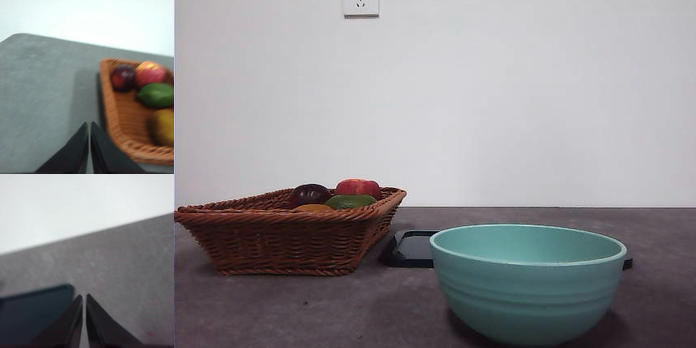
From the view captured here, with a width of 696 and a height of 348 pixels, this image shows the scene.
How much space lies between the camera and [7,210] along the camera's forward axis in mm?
691

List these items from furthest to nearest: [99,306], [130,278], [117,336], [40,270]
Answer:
[40,270]
[130,278]
[99,306]
[117,336]

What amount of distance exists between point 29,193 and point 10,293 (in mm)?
410

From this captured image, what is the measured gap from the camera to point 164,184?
0.620m

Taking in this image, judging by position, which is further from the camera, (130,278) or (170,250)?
(170,250)

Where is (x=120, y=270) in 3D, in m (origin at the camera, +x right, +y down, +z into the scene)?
(0.088, 0.025, 0.432)

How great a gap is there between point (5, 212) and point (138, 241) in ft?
1.835

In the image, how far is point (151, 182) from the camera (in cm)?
61.9

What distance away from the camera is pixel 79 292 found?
1.293 feet

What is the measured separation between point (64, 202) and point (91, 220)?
0.440ft

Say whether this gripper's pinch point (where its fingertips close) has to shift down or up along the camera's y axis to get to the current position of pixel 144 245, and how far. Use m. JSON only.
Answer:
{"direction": "up", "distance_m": 0.077}

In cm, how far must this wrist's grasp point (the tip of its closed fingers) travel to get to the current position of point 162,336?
19.9

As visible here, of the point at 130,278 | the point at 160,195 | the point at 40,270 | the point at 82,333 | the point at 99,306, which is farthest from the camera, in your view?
the point at 160,195

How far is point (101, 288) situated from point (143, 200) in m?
0.442

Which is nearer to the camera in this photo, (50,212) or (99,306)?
(99,306)

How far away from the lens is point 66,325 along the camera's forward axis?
80mm

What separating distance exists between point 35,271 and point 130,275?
311 millimetres

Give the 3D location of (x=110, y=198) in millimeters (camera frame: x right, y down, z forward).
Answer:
(94, -248, 652)

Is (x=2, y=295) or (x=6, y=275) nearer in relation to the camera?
(x=2, y=295)

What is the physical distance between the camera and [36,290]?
17.32 inches

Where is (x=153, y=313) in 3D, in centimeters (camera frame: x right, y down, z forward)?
(11.9, 9.4, 29.6)

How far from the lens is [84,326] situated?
1.014 feet

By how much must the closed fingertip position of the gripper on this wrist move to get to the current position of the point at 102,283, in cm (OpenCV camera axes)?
(4.1, 2.6, 28.2)

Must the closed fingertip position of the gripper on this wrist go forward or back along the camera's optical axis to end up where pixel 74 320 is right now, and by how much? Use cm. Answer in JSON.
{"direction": "back", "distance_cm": 3.9}

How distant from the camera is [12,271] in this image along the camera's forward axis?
1.932 feet

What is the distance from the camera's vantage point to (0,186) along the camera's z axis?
0.642 meters

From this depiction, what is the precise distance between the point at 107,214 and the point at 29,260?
36.6 cm
